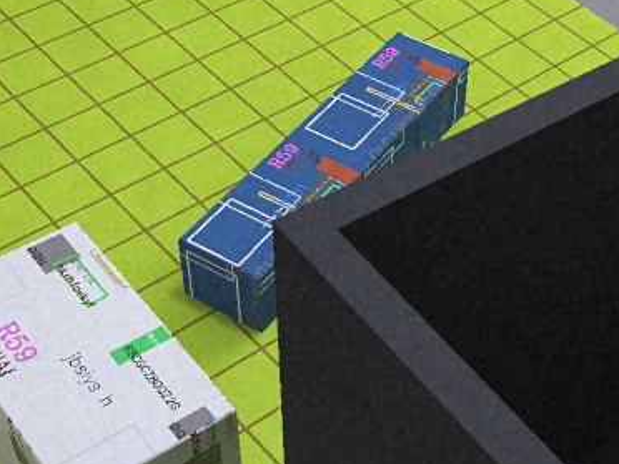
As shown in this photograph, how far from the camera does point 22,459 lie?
1.563ft

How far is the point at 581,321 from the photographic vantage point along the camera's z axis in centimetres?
44.9

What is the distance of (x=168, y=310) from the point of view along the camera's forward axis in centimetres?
60.2

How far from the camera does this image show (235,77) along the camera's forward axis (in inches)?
28.40

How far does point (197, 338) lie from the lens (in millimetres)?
590

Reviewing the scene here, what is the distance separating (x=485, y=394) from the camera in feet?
0.957

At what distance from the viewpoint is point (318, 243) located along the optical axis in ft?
1.071

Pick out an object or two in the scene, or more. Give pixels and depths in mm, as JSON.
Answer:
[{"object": "box", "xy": [90, 413], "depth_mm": 462}]
